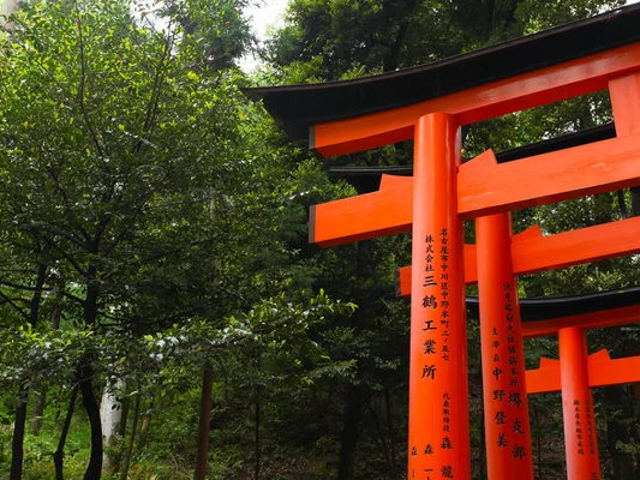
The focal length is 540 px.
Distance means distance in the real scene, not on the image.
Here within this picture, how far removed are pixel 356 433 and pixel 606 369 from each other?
462cm

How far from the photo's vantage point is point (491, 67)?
4481 millimetres

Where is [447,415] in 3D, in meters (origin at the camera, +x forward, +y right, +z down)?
(3.61, 0.85, 1.18)

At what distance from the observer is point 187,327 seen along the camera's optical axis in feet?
13.4

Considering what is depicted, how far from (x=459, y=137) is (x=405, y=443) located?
9.38m

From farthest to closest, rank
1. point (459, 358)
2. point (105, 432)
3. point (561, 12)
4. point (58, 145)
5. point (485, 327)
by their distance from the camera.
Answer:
point (561, 12) → point (105, 432) → point (485, 327) → point (58, 145) → point (459, 358)

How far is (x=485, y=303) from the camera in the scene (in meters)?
5.86

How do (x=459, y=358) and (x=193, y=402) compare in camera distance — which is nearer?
(x=459, y=358)

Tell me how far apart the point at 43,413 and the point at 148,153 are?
9569mm

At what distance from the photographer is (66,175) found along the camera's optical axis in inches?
183

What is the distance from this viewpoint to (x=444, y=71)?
4574mm

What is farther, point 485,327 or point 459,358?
point 485,327

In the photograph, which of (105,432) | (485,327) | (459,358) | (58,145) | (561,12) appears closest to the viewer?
(459,358)

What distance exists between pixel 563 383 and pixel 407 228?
15.0 feet

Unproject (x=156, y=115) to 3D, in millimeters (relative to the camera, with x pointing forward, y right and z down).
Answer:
(5045, -1508, -1149)

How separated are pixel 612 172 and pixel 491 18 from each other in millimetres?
9513

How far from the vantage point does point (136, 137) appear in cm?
438

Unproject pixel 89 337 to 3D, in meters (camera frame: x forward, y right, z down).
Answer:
(3.84, -1.62, 0.69)

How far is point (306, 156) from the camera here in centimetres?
1186

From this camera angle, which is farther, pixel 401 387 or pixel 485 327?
pixel 401 387

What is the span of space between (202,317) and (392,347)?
531cm

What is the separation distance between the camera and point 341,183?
1085 centimetres

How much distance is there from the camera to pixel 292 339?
13.4ft
